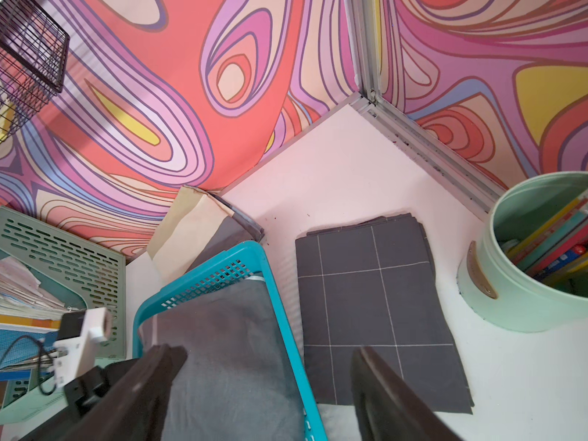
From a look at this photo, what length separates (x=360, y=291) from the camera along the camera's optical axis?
40.0cm

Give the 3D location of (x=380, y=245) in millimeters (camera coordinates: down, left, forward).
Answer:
(38, -137, 421)

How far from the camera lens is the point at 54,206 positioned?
474mm

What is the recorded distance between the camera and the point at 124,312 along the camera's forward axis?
1.812ft

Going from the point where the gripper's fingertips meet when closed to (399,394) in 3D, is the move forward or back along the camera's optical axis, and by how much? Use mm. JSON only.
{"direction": "back", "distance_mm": 23}

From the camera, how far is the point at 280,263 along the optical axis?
1.546ft

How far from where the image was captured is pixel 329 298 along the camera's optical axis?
0.41 m

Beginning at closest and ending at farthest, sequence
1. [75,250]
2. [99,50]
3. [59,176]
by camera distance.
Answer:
[99,50] → [59,176] → [75,250]

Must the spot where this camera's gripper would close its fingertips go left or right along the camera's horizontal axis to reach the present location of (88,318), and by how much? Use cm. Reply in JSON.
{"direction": "left", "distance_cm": 24.2}

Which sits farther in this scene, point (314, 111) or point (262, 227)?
point (314, 111)

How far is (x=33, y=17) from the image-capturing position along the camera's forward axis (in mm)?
294

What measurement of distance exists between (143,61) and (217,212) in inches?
11.79

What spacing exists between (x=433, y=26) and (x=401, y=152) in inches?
7.29

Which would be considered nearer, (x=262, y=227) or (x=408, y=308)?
(x=408, y=308)

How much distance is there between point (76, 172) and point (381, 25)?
0.63m

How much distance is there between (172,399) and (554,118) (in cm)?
54.8

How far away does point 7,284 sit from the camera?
369mm

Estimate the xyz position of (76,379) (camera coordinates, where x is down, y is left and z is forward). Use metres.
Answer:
(0.151, 0.221, 0.227)

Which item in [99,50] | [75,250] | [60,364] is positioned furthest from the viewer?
[75,250]

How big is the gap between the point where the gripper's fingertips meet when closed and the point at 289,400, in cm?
30.1

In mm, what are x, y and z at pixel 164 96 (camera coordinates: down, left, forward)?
(-217, 246, 440)

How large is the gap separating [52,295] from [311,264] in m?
0.50

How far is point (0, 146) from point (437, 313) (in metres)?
0.73

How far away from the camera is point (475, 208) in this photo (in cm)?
41.5

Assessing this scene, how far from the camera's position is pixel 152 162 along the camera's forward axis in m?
0.51

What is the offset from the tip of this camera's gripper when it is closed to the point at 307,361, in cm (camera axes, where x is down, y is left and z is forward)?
(14.8, -2.9, 28.5)

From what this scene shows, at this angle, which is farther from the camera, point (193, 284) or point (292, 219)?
point (292, 219)
